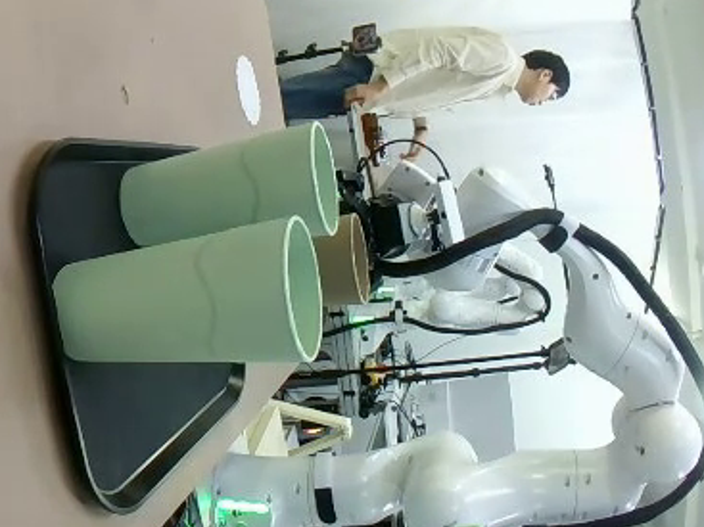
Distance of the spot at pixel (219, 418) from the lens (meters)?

about 0.659 m

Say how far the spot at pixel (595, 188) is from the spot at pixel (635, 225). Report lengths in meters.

about 0.378 m

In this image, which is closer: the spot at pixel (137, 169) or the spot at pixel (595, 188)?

the spot at pixel (137, 169)

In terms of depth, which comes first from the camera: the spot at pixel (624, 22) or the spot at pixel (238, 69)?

the spot at pixel (238, 69)

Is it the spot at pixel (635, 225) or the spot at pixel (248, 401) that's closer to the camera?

the spot at pixel (248, 401)

